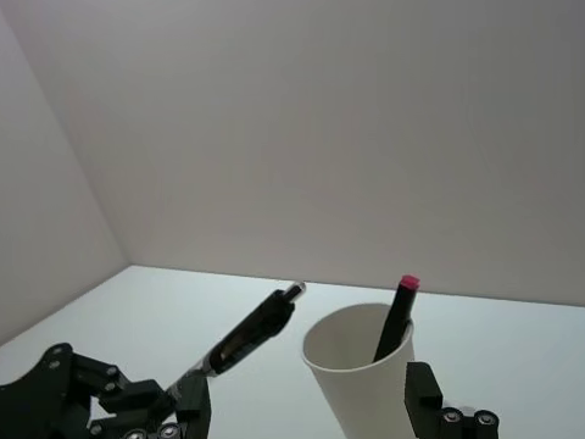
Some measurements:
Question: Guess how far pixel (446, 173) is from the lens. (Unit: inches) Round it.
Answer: approx. 19 in

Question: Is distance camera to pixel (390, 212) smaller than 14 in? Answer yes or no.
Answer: no

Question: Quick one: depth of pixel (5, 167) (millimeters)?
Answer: approx. 802 mm

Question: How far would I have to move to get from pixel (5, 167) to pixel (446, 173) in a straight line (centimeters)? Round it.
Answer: approx. 71 cm

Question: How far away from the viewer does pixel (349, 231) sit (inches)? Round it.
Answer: approx. 24 in

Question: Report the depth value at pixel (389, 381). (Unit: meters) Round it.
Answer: approx. 0.34 m

